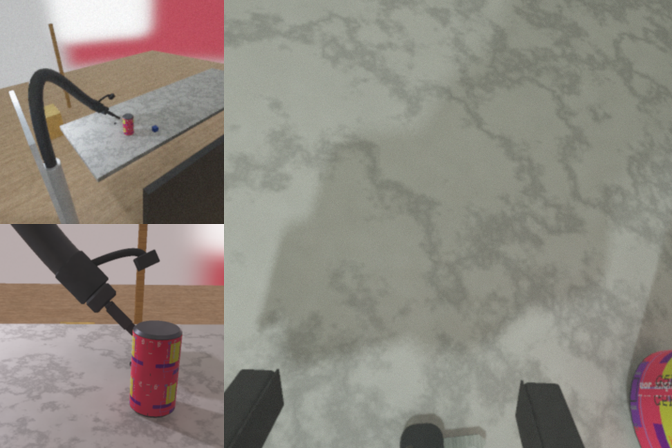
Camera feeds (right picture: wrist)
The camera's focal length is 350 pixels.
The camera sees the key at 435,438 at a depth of 14.5 centimetres.
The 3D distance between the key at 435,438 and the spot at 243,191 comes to 14.4 centimetres.
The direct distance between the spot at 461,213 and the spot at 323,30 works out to 15.3 centimetres.
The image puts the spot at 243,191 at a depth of 16.6 centimetres.
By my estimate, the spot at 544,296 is 19.2 centimetres from the camera.
